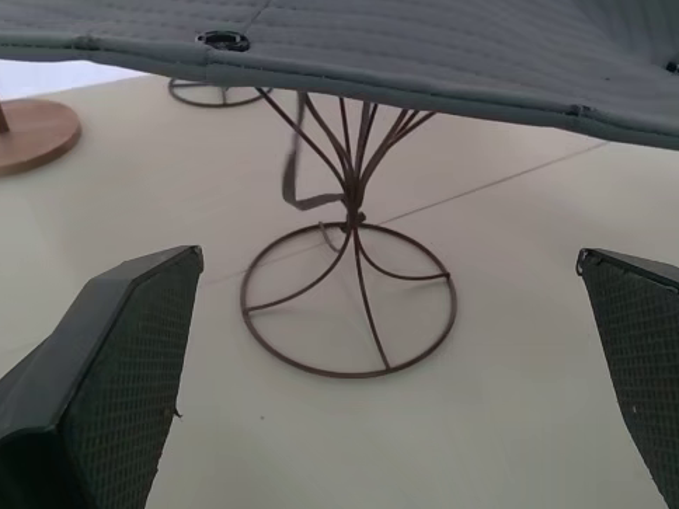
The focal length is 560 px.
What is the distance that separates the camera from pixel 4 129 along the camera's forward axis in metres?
0.56

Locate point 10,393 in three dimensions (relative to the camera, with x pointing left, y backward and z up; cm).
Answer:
(3.6, -6.1, -1.5)

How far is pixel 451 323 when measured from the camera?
35.9cm

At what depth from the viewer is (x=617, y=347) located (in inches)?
3.57

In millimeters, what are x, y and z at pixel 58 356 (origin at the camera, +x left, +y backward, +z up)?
(33, -64, -12)

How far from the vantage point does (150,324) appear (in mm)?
79

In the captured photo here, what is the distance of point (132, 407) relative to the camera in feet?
0.24

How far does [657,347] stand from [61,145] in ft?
1.88

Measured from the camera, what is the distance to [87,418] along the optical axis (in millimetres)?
62

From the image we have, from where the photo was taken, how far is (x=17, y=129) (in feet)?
1.84

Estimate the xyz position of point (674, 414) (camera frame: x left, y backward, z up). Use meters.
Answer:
(-0.046, -0.077, -0.022)

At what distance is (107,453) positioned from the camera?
66mm

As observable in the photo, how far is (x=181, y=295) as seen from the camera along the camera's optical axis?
0.09m
